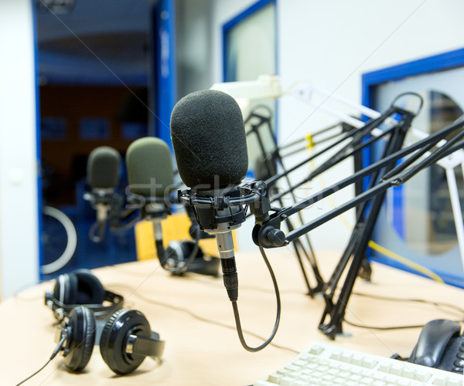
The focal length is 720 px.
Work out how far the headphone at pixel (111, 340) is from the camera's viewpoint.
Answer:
39.8 inches
